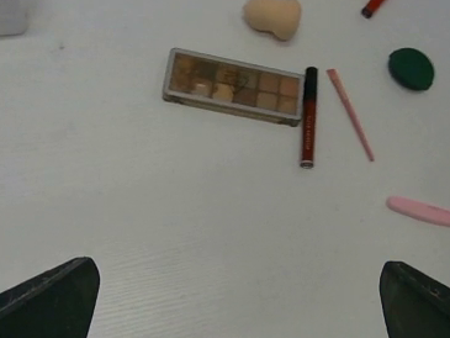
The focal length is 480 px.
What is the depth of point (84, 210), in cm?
39.0
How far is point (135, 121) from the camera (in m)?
0.422
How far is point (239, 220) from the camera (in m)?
0.414
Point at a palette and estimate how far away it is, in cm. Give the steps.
Location: (232, 85)
Edge pixels: (165, 73), (300, 101)
Size in pixels = sqrt((300 - 165)^2 + (101 - 73)^2) = 138 px
Actual size: about 12.7 cm
Depth = focal length * actual size / size in pixels = 480 * 12.7 / 138 = 44.2 cm
